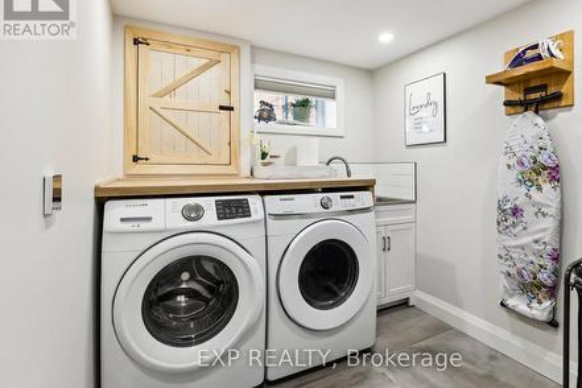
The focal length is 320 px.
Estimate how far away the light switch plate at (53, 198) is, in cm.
81.8
